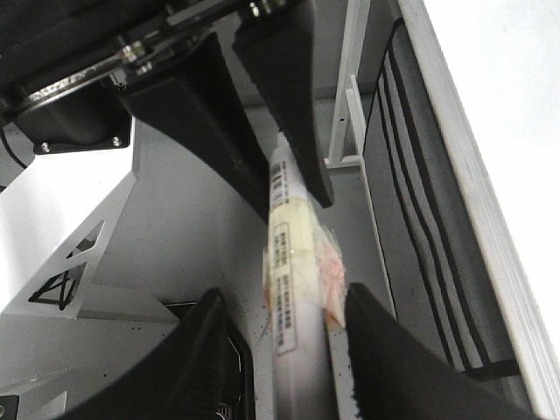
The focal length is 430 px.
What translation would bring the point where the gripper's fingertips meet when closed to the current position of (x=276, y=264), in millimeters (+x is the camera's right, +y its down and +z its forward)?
(-3, -14, 2)

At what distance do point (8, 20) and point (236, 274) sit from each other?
1.059 meters

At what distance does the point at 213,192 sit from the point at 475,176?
3.365 feet

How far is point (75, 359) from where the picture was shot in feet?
1.775

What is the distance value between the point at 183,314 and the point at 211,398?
89.3 cm

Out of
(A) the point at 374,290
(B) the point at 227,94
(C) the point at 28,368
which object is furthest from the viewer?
(A) the point at 374,290

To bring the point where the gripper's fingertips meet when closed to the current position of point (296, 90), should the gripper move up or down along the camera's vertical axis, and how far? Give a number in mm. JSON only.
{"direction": "up", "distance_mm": 63}

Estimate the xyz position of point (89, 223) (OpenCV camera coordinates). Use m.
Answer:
(-0.197, 0.023, 0.439)

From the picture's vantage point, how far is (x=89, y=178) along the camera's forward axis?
0.427 metres

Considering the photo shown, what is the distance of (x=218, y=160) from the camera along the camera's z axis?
13.8 cm

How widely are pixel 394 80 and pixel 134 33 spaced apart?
41.0cm

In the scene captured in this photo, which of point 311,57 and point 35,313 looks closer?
point 311,57

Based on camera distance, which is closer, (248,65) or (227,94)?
(248,65)

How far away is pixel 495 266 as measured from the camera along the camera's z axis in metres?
0.265

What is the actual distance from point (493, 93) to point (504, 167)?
54 millimetres

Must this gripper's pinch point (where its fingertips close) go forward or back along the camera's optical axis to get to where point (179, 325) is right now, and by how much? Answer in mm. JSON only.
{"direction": "back", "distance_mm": 25}

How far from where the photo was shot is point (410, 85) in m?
0.424

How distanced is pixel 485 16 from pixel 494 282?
0.188 metres

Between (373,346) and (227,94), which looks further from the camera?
(227,94)

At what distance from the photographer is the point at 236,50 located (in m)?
0.114

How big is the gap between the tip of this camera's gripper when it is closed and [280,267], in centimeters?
1.4

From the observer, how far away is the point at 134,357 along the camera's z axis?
0.660 meters

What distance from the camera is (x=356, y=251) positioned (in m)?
1.160

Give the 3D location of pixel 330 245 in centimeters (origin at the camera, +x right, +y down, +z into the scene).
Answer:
(1.5, 1.4, 13.4)

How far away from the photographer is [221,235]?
1.196m

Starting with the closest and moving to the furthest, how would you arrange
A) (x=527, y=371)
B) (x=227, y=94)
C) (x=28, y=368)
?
(x=227, y=94) → (x=527, y=371) → (x=28, y=368)

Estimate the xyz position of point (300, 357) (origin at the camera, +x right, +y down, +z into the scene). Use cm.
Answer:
(0.4, 3.5, 9.7)
